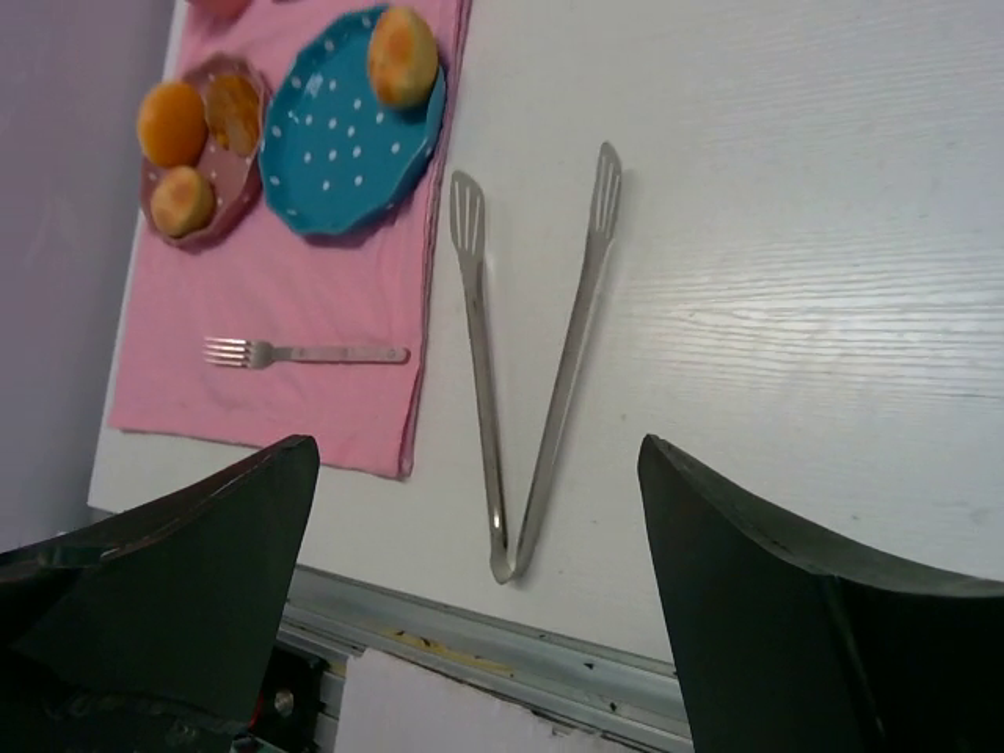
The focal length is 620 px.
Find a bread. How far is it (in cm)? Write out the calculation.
Location: (402, 61)
Edges: (367, 57), (436, 57)
Size in the image = 436 - 367 = 69 px
Real size ≈ 5.3 cm
Depth = focal length * real size / size in the image = 620 * 5.3 / 69 = 47.6 cm
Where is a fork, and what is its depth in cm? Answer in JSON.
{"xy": [225, 352], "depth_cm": 55.8}
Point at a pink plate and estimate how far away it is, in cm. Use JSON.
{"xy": [236, 176], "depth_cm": 58.0}
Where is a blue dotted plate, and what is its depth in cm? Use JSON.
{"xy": [342, 156], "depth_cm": 51.3}
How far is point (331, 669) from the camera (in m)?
0.453
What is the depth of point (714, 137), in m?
0.369
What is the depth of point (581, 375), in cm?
38.9
